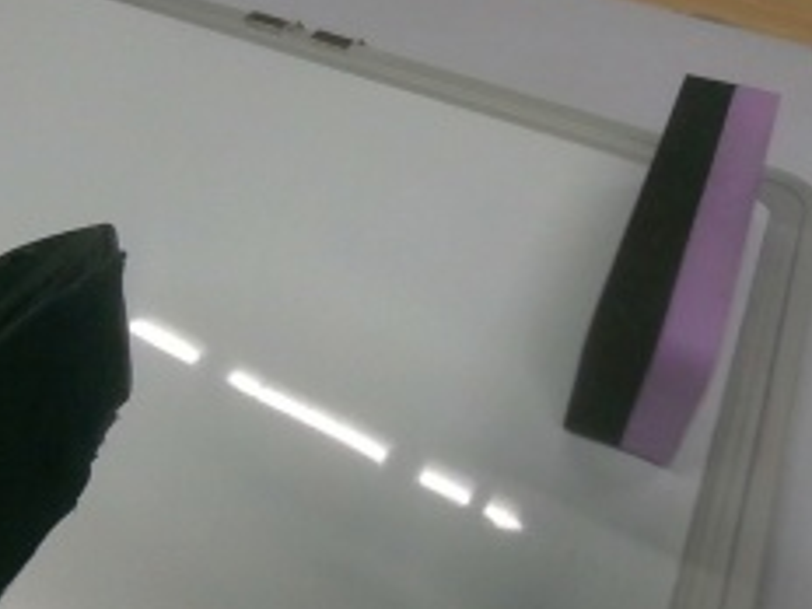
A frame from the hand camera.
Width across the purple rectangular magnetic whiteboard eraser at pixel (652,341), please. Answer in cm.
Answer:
about 2.7 cm
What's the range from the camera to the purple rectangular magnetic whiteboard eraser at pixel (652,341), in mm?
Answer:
about 166 mm
